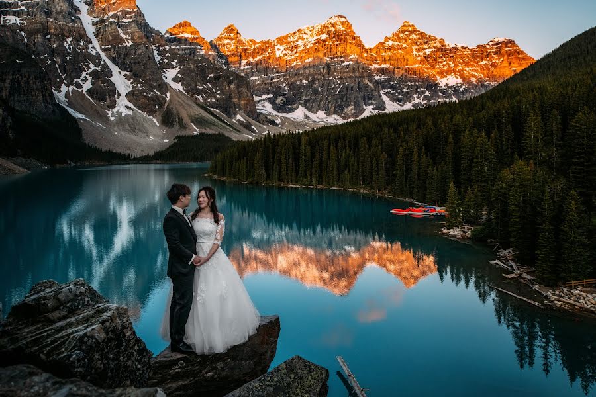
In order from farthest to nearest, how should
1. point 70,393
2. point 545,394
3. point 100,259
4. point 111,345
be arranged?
point 100,259, point 545,394, point 111,345, point 70,393

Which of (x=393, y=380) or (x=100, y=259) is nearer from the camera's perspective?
(x=393, y=380)

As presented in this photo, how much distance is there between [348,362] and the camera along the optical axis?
51.7 ft

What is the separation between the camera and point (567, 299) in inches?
826

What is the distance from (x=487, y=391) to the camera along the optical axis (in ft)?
45.7

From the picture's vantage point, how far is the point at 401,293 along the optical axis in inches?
989

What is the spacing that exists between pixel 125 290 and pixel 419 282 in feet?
66.6

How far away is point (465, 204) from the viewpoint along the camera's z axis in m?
45.3

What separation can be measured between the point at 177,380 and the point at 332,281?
64.7ft

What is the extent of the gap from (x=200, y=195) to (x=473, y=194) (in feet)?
151

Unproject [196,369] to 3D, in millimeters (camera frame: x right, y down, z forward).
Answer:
(-2345, 3950, 8789)

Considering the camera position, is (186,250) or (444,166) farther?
(444,166)

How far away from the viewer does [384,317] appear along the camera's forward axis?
68.8 ft

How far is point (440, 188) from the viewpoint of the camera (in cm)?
6397

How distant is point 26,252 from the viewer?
113 feet

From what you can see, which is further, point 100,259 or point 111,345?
point 100,259

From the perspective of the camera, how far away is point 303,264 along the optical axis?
3231 centimetres

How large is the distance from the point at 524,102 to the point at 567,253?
57.7m

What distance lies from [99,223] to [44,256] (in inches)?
639

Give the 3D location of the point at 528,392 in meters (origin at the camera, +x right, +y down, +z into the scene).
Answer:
(8.43, 7.10, 13.96)

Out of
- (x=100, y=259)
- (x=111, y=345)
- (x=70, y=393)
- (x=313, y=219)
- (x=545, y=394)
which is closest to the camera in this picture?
(x=70, y=393)

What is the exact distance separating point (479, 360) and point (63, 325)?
52.3 ft

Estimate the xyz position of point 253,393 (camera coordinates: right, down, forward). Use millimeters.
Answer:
(-883, 3912, 7641)
